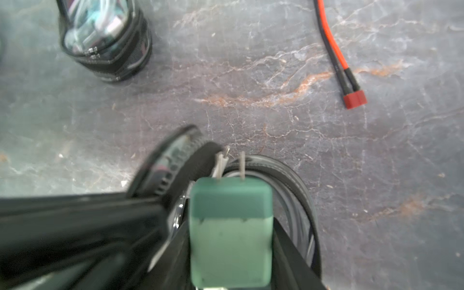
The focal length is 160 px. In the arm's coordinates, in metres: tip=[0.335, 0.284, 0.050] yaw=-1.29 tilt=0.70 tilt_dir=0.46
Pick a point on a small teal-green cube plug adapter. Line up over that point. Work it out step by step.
Small teal-green cube plug adapter: at (230, 251)
Where the gripper would land: (229, 233)
Offset right in the picture ≈ 0.004 m
Offset up in the picture ≈ -0.001 m
Picture right, in the arm's axes = (cos(yaw), sin(yaw)) = (cos(-1.29), sin(-1.29)) = (0.277, -0.961)
Picture up, in the arm's axes = (-sin(yaw), cos(yaw)) = (0.961, 0.277)
Move = offset right × picture right + offset up × picture up = 0.004 × (0.277, -0.961) + (-0.001) × (0.961, 0.277) = (0.000, -0.004) m
New position = tip + move = (0.335, 0.284) + (0.000, -0.004) = (0.335, 0.280) m
Length of the move = √(0.000² + (-0.004)²) = 0.004 m
Lined up to begin with (within 0.02 m)? 0.004 < 0.02, so yes
